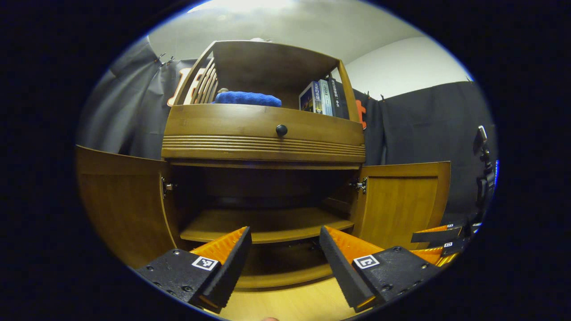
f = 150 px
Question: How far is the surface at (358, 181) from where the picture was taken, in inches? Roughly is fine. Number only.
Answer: 15

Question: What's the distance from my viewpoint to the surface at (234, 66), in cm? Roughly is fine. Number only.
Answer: 50

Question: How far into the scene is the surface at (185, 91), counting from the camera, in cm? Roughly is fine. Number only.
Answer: 28

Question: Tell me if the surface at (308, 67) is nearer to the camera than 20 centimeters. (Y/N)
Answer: N

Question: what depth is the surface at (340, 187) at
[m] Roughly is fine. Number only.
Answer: 0.46

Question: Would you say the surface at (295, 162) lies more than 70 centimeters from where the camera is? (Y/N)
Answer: N

